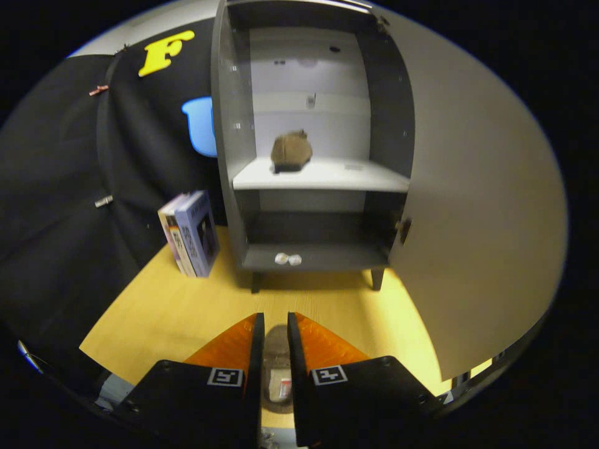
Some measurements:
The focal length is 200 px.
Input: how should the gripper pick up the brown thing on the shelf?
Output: reach in through the open front and grip it gently from both sides, keeping clear of the cabinet walls and door.
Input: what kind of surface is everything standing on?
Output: a light wood-look tabletop
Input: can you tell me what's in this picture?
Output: a gripper with orange and black fingers faces a small open grey cabinet with a brown object on its white shelf, with a couple of upright books or boxes to the left and a yellow letter f and a blue shape on the black cloth behind.
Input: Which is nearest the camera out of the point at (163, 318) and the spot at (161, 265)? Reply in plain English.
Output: In the depth comparison of the point at (163, 318) and the spot at (161, 265), the closer one is the point at (163, 318).
